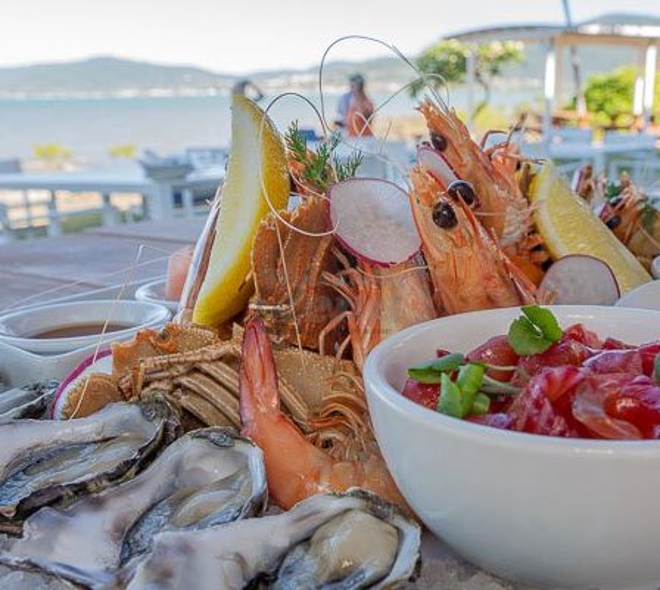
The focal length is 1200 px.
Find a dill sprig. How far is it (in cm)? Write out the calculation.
Location: (320, 160)
Edge pixels: (285, 140), (352, 176)
Size in the image = √((352 - 285)² + (176 - 140)²) = 76 px
True size ≈ 2.9 cm
Depth = focal length · true size / size in the image = 1200 · 2.9 / 76 = 45.8 cm
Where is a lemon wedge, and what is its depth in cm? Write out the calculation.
Location: (240, 211)
Edge pixels: (217, 323), (264, 114)
Size in the image = √((264 - 217)² + (323 - 114)²) = 214 px
True size ≈ 7.9 cm
Depth = focal length · true size / size in the image = 1200 · 7.9 / 214 = 44.3 cm
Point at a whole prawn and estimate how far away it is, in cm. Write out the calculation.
Location: (290, 443)
Edge pixels: (240, 365), (404, 506)
Size in the image = √((404 - 240)² + (506 - 365)²) = 216 px
True size ≈ 7.1 cm
Depth = focal length · true size / size in the image = 1200 · 7.1 / 216 = 39.4 cm
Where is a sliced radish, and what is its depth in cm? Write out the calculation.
Location: (374, 220)
Edge pixels: (333, 185), (411, 257)
Size in the image = √((411 - 333)² + (257 - 185)²) = 106 px
True size ≈ 3.9 cm
Depth = focal length · true size / size in the image = 1200 · 3.9 / 106 = 44.2 cm
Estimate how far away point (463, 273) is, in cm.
45.3
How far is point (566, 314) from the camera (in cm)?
40.7
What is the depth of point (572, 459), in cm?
31.4
